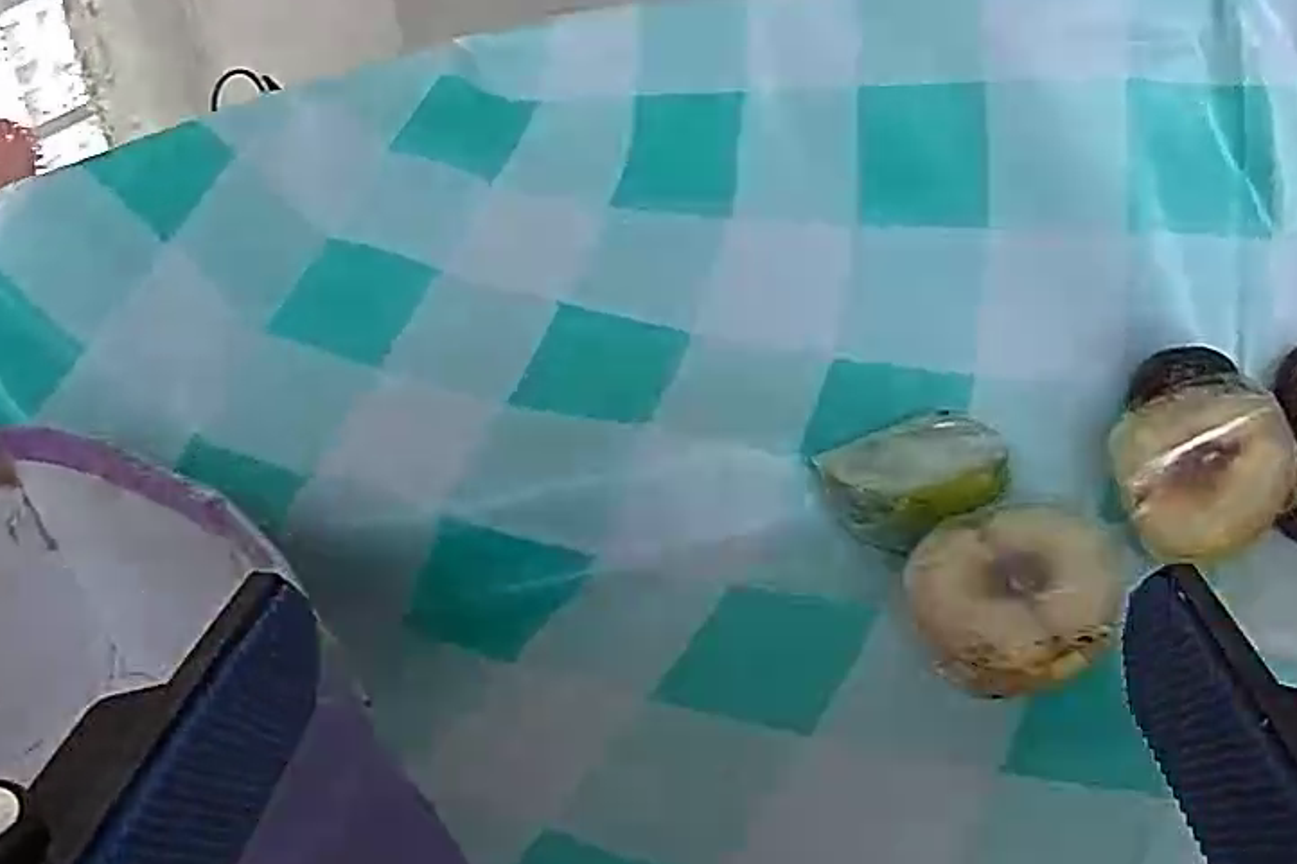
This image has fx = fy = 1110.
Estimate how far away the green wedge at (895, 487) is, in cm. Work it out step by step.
Real span ≈ 6.1 cm
Edge pixels: (838, 516), (999, 435)
Apparent span = sqrt((999 - 838)^2 + (516 - 435)^2) = 180 px
Distance = focal length * real span / apparent span = 1110 * 6.1 / 180 = 37.6 cm
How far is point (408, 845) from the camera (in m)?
0.207
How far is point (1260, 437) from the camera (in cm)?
32.2
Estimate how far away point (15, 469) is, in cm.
34.0
